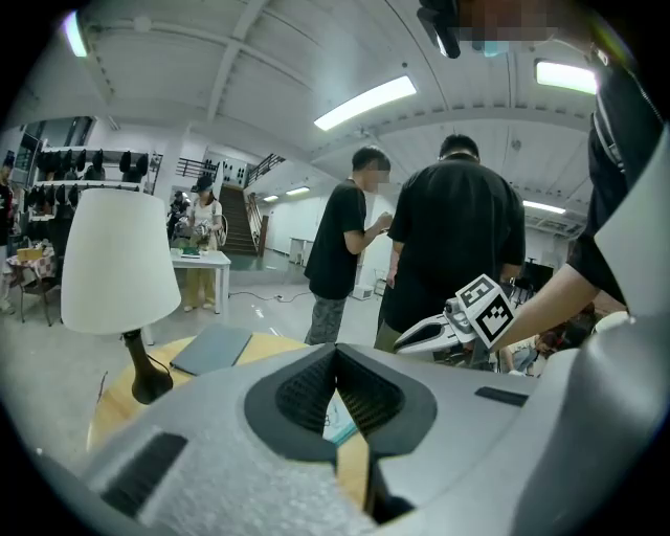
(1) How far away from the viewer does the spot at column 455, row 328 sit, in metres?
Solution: Around 0.198 metres.
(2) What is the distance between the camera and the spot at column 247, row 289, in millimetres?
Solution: Around 2738 millimetres.
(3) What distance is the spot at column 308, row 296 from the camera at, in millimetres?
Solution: Around 3133 millimetres.
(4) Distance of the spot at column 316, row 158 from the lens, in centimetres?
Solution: Around 281.2 centimetres.
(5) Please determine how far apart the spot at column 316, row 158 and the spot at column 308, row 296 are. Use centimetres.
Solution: Around 280.9 centimetres.
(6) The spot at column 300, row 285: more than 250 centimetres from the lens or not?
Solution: Yep.
